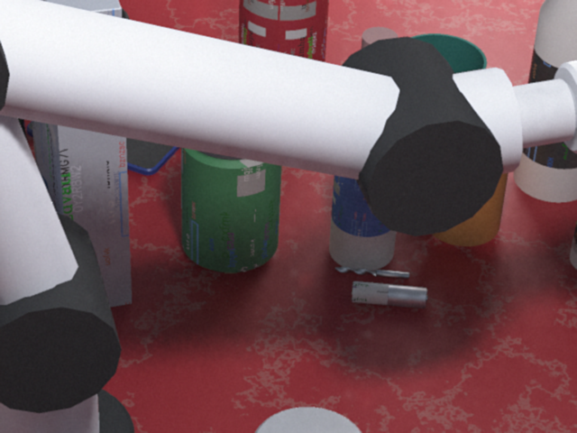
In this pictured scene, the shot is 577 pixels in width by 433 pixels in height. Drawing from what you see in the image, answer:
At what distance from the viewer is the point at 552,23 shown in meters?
1.387

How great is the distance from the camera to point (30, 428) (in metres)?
1.129

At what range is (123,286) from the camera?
1341mm

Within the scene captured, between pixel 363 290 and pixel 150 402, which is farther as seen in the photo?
pixel 363 290

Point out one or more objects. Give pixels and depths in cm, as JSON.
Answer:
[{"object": "jar", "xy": [229, 210], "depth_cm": 134.1}]

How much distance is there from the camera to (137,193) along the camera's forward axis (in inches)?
58.23

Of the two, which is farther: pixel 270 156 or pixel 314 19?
pixel 314 19

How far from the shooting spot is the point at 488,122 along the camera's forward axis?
3.533ft

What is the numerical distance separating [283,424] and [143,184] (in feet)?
1.626

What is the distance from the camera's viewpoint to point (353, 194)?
53.21 inches

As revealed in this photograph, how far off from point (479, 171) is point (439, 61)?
90 millimetres

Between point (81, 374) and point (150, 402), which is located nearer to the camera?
point (81, 374)

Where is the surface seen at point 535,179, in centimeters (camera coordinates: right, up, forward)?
(23.7, 3.6, 148.4)

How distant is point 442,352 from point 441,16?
1.797 ft

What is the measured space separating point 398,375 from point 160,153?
1.190 feet

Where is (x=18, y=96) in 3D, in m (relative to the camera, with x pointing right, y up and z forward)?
(-0.165, 0.073, 0.947)

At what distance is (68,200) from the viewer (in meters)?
1.267

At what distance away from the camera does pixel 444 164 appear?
1.060m
